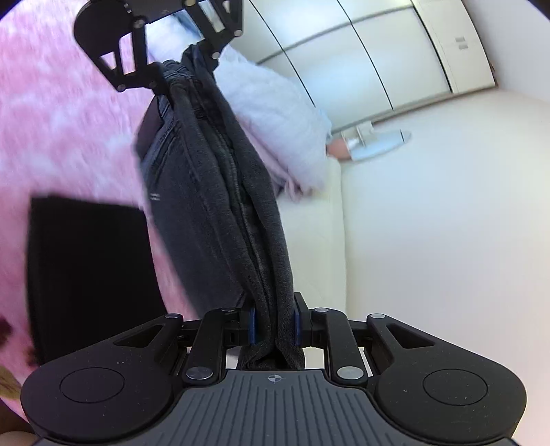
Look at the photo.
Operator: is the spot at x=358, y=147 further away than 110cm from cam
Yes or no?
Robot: Yes.
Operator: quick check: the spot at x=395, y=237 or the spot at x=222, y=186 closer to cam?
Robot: The spot at x=222, y=186.
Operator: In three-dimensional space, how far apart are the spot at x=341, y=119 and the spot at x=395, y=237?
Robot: About 144.8cm.
